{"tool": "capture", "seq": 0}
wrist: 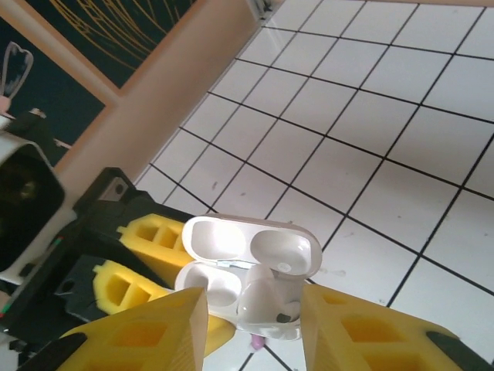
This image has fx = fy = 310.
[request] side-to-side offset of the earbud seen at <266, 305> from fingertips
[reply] Right 0.5cm.
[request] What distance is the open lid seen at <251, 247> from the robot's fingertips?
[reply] 3.5cm.
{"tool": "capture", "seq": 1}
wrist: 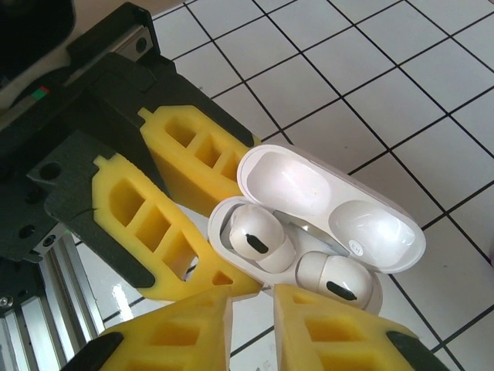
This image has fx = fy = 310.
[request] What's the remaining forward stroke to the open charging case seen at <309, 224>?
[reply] 1.1cm.
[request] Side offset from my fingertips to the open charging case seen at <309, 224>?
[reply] Right 1.7cm.
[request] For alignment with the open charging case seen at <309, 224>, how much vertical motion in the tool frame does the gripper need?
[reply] Up 2.0cm.
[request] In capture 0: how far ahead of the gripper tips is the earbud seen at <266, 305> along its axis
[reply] 1.5cm.
